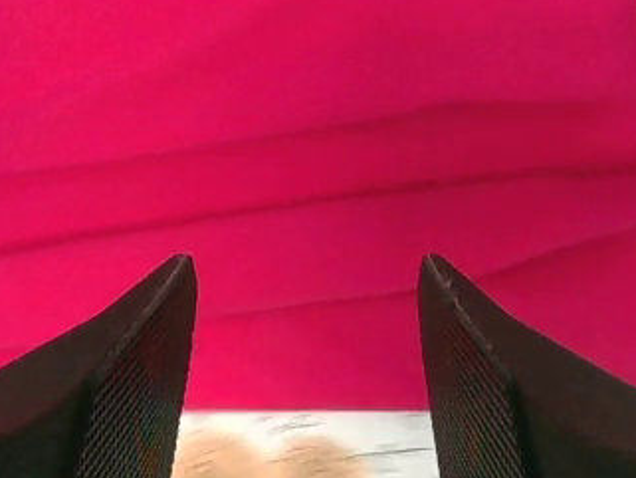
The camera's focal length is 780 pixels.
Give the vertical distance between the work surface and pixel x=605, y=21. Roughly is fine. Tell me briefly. Its height is 0.00m.
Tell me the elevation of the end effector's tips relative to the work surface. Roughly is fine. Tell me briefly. The drop is 0.11m.
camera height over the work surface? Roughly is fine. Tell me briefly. It's 0.25m up.
